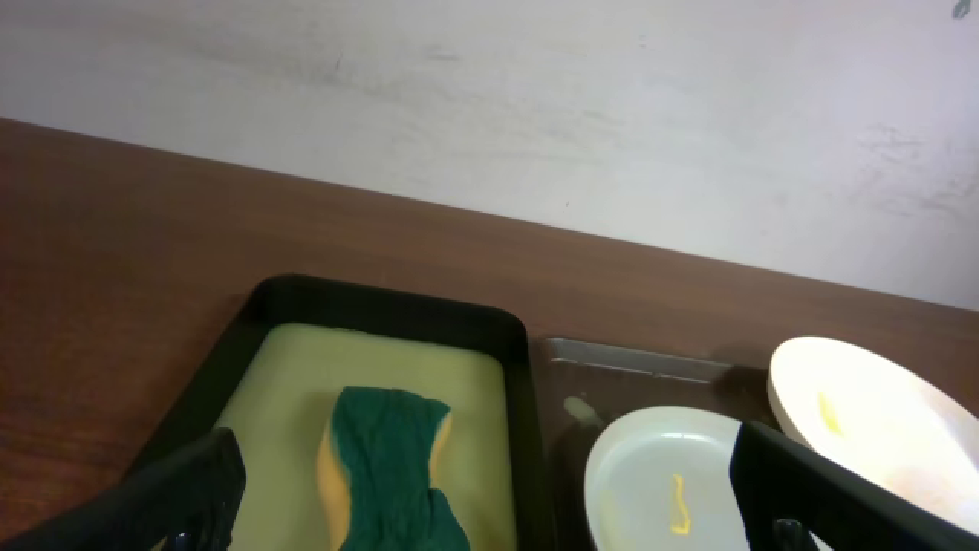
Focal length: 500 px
### I need the distance from the fingertips to the sponge.
16.0 centimeters

### Can you tell me the distance from the gripper's fingers to the small tray at pixel <603, 380>?
31.5 centimeters

